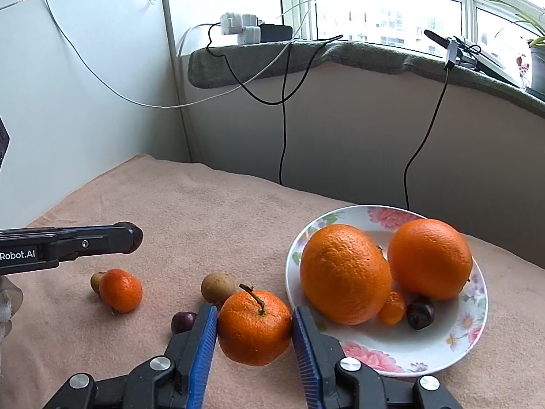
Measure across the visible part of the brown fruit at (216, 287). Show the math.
True size: about 3.1 cm
Edges: (204, 300), (230, 274)
Size in the image = sqrt((230 - 204)^2 + (300 - 274)^2) = 37 px
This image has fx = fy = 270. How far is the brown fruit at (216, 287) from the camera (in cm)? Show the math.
Depth = focal length * true size / size in the image = 270 * 3.1 / 37 = 22.6 cm
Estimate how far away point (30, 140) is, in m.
0.30
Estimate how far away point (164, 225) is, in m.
0.32
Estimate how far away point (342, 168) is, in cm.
43.6
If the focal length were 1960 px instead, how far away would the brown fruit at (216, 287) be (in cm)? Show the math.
Depth = focal length * true size / size in the image = 1960 * 3.1 / 37 = 164.2 cm
